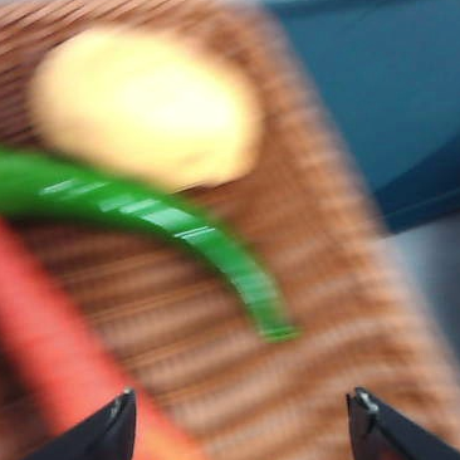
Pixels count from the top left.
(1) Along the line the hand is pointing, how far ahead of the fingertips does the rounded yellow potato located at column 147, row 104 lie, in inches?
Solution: 5.1 in
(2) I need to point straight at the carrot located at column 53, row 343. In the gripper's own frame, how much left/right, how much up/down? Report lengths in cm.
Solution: left by 7.4 cm, down by 2.4 cm
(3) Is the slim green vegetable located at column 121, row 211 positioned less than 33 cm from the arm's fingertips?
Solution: yes
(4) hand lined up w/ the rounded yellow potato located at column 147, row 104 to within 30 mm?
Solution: no
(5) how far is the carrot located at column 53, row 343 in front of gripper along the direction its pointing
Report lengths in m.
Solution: 0.086 m
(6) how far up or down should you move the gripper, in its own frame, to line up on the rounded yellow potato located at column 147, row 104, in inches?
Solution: up by 2.5 in
